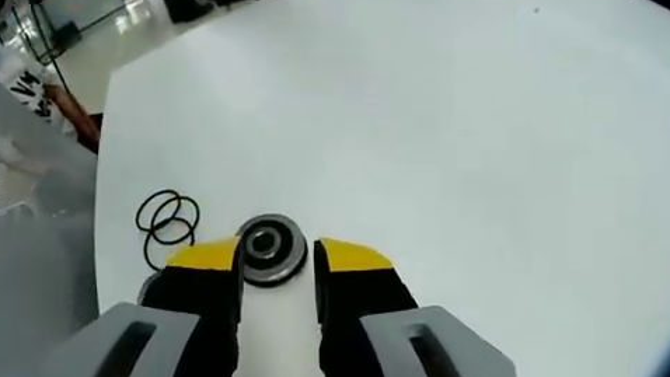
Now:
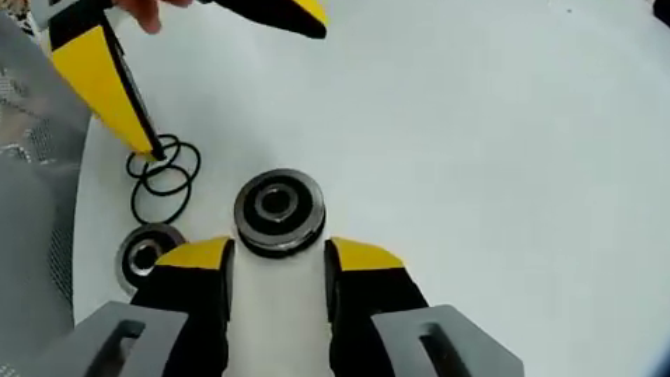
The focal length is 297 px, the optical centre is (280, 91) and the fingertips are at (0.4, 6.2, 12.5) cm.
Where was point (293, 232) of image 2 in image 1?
[280, 264]
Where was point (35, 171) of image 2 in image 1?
[51, 228]
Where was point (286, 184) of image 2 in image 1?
[271, 227]
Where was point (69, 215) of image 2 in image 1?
[88, 265]
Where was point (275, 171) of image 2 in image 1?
[261, 216]
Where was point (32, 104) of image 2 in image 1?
[39, 165]
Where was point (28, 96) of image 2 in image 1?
[30, 155]
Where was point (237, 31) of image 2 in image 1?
[219, 79]
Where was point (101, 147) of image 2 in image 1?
[111, 200]
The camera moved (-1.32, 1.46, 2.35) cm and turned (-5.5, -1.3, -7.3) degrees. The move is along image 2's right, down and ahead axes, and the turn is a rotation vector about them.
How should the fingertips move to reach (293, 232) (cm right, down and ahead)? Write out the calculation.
In image 1: (280, 264)
Lens distortion: too large to triangulate
Estimated depth ≈ 11.9 cm
Right of the camera ≈ 0.5 cm
Down from the camera ≈ 6.1 cm
From the fingertips = (right, down, depth) − fingertips = (0.5, 6.1, 11.9) − (0.4, 6.2, 12.5) = (0.1, -0.1, -0.6) cm
If I closed now, would that point be between the fingertips? yes
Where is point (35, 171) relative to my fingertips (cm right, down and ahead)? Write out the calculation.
In image 1: (51, 228)
Lens distortion: too large to triangulate
Estimated depth ≈ 18.0 cm
Right of the camera ≈ -20.7 cm
Down from the camera ≈ 6.8 cm
From the fingertips = (right, down, depth) − fingertips = (-20.7, 6.8, 18.0) − (0.4, 6.2, 12.5) = (-21.1, 0.6, 5.5) cm
If I closed now, would that point be between the fingertips? no
